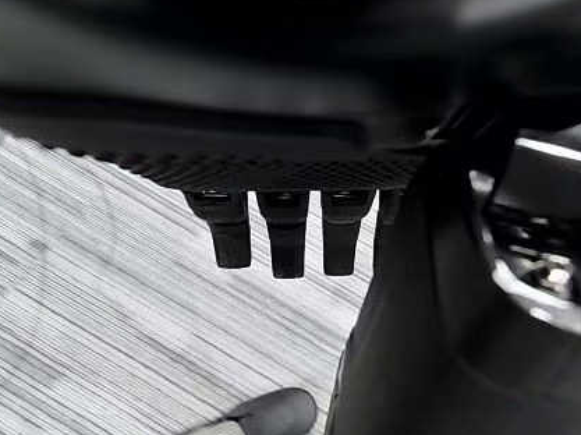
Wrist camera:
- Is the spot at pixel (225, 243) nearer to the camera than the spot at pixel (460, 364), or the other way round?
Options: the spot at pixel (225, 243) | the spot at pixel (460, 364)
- the spot at pixel (460, 364)
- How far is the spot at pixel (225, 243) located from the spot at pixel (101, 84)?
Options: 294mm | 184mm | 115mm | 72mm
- 115mm
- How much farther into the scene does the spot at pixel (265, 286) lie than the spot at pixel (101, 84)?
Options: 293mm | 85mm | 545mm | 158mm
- 545mm
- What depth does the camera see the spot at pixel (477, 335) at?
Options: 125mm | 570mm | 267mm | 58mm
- 58mm
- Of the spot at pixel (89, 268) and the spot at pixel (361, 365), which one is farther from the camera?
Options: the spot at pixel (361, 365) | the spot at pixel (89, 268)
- the spot at pixel (89, 268)
